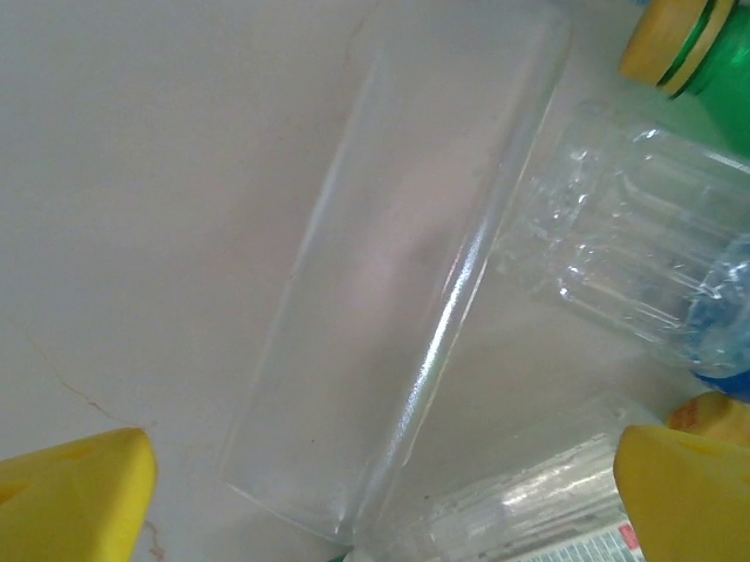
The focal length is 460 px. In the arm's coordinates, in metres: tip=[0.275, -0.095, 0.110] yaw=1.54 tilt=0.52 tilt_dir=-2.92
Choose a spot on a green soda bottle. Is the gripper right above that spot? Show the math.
Green soda bottle: at (688, 47)
Where the gripper would land: (416, 378)
Gap right in the picture ≈ 0.086 m
Gap up in the picture ≈ 0.105 m
Picture right, in the arm's axes = (cos(yaw), sin(yaw)) = (cos(1.54), sin(1.54)) = (0.031, 1.000)
Picture up, in the arm's axes = (-sin(yaw), cos(yaw)) = (-1.000, 0.031)
Move = gap right × picture right + gap up × picture up = 0.086 × (0.031, 1.000) + 0.105 × (-1.000, 0.031) = (-0.102, 0.089) m
Goal = tip + move = (0.275, -0.095) + (-0.102, 0.089) = (0.173, -0.006) m
Length of the move = √((-0.102)² + 0.089²) = 0.135 m
Lined up (within 0.02 m)? 0.135 ≥ 0.02, so no
